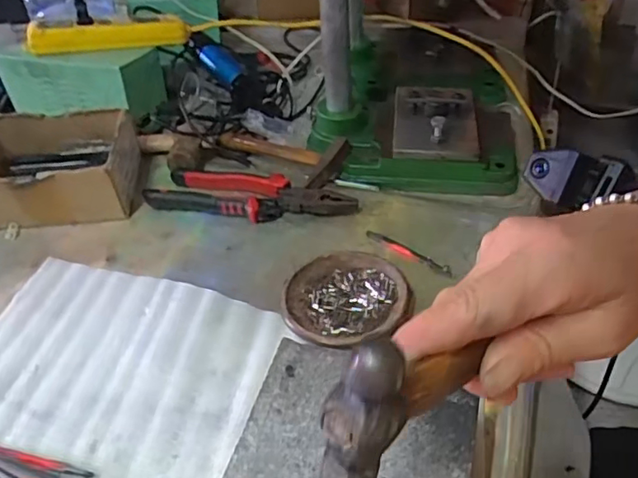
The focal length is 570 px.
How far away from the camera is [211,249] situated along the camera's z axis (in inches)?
23.73

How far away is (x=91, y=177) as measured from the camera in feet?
2.007

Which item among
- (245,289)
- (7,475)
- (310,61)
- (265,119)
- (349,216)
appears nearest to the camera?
(7,475)

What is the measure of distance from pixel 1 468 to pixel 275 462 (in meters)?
0.202

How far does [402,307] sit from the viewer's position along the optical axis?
49.7cm

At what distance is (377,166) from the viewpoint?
26.06 inches

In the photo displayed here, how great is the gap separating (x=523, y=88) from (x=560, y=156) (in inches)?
23.27

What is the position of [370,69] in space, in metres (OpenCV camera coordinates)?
(0.075, -0.237, 0.796)

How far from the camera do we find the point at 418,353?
0.193 meters

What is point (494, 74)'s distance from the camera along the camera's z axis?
79.6cm

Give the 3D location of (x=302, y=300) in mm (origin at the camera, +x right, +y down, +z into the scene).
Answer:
(-13, 56, 523)

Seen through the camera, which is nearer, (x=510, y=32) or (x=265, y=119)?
(x=265, y=119)

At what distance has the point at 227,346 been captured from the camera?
19.77 inches

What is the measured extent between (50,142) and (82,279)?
21.1cm

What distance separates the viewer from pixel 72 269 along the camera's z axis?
1.942ft

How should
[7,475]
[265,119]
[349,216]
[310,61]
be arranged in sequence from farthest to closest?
[310,61]
[265,119]
[349,216]
[7,475]

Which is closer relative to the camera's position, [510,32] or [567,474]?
[567,474]

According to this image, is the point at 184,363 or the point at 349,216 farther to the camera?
the point at 349,216

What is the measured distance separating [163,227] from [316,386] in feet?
1.017

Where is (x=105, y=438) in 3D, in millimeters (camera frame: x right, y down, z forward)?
(-158, 150, 449)

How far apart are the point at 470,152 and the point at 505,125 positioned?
10.4 cm

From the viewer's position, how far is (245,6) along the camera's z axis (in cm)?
111.7

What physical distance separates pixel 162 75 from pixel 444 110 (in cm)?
38.3
